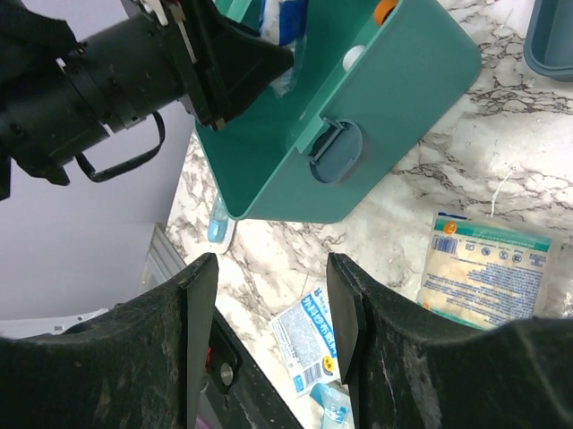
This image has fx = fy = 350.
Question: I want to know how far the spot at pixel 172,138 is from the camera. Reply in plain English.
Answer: From the viewpoint of this photo, the spot at pixel 172,138 is 0.674 m away.

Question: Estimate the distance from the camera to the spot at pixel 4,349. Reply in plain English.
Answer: The spot at pixel 4,349 lies at roughly 0.039 m from the camera.

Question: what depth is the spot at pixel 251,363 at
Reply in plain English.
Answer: In camera coordinates, the spot at pixel 251,363 has a depth of 0.466 m.

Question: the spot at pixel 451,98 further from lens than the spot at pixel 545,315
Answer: Yep

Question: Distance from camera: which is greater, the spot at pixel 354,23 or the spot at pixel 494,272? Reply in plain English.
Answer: Given the spot at pixel 354,23 and the spot at pixel 494,272, the farther one from the lens is the spot at pixel 354,23.

